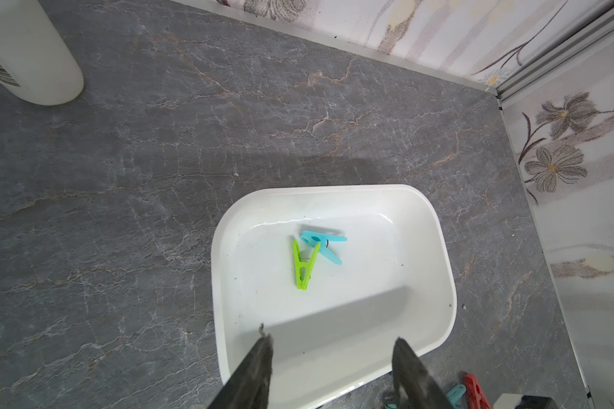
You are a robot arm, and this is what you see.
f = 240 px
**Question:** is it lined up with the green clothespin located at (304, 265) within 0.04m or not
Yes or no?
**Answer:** no

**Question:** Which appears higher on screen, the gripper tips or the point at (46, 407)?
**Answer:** the gripper tips

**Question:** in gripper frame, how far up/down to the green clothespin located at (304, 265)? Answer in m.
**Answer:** down: 0.071m

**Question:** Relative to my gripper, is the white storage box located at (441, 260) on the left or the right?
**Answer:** right

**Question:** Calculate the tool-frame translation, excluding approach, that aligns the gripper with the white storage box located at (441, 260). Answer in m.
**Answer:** right: 0.128m, down: 0.082m

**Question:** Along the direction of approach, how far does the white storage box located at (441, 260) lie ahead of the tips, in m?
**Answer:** 0.159m

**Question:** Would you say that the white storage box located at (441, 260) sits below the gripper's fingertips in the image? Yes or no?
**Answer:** no

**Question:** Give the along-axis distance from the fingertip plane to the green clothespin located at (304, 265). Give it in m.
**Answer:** 0.137m

